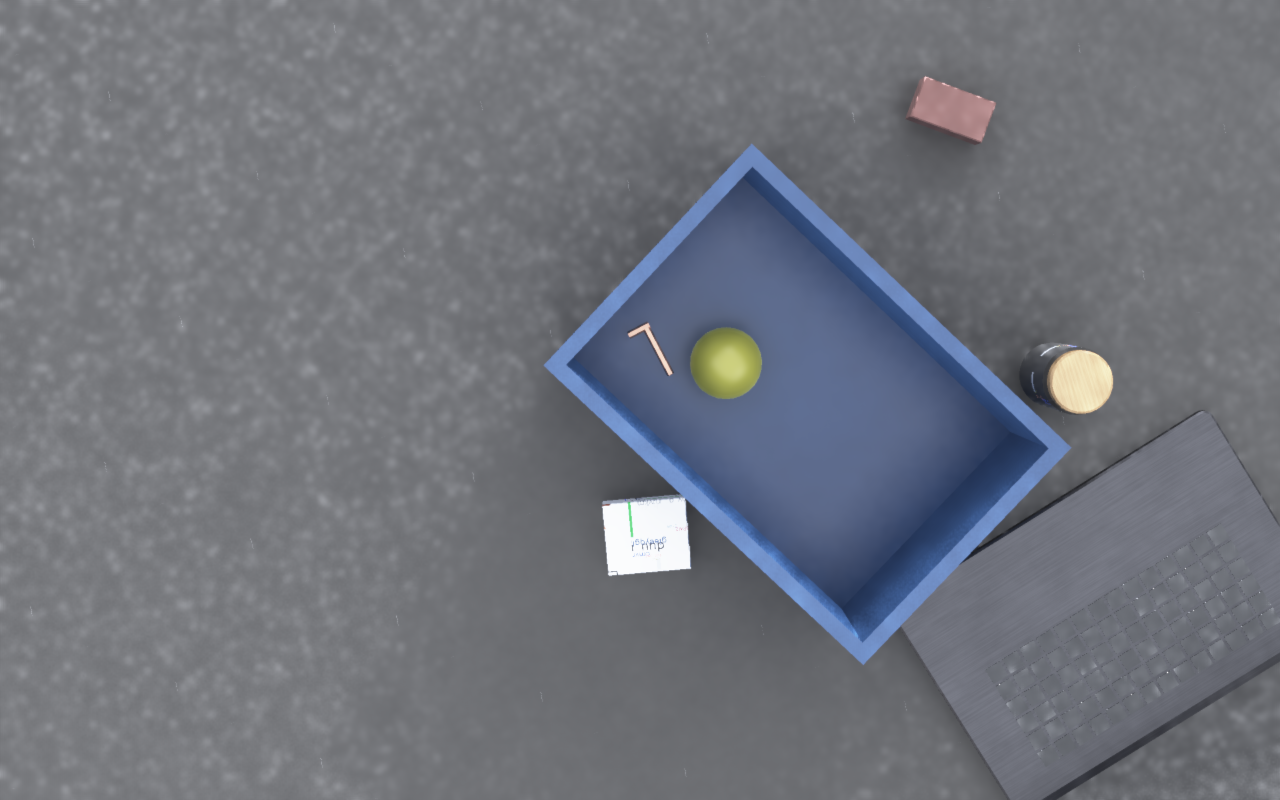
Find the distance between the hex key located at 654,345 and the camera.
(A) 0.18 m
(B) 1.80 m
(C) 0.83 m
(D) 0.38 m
(B)
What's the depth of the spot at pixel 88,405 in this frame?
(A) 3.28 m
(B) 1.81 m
(B)
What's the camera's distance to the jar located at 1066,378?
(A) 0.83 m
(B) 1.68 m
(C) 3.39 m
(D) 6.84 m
(B)
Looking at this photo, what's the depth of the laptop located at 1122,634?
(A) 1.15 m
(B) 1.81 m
(B)
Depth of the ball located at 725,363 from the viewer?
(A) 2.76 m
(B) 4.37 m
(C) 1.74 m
(C)
